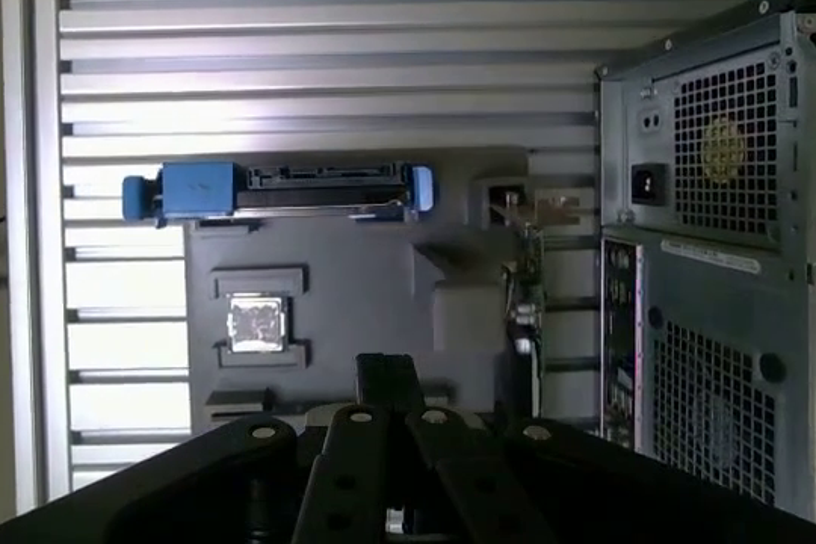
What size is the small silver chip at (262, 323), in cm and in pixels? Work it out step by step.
True span ≈ 3.5 cm
Edge pixels: (227, 323), (286, 323)
Apparent span = 286 - 227 = 59 px
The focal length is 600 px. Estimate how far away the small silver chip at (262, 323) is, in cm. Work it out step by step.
Distance = focal length * true span / apparent span = 600 * 3.5 / 59 = 35.6 cm
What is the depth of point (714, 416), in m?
0.263
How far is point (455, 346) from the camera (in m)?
0.237
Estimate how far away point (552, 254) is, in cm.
38.1
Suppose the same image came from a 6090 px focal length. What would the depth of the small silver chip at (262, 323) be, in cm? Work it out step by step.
Distance = focal length * true span / apparent span = 6090 * 3.5 / 59 = 361.3 cm
